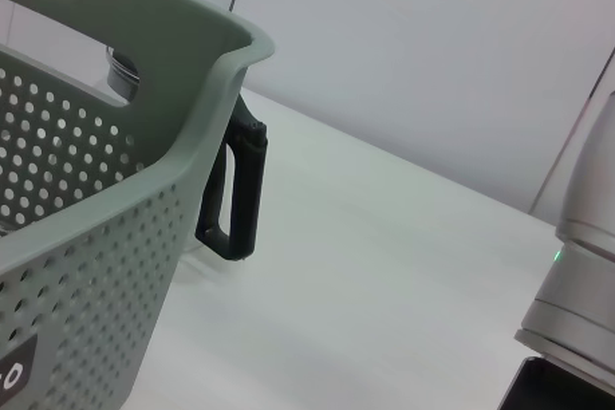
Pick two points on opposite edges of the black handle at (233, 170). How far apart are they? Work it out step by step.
Physical size ~ 10.5 cm
Edge pixels: (223, 258), (242, 98)
Apparent size = sqrt((242 - 223)**2 + (258 - 98)**2) = 161 px
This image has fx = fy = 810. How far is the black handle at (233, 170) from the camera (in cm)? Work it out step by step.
Distance = focal length * physical size / apparent size = 810 * 10.5 / 161 = 52.8 cm
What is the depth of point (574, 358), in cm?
28.1
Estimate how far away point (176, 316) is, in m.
0.49
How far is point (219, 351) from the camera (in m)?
0.47
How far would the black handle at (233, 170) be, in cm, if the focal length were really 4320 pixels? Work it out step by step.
Distance = focal length * physical size / apparent size = 4320 * 10.5 / 161 = 281.7 cm
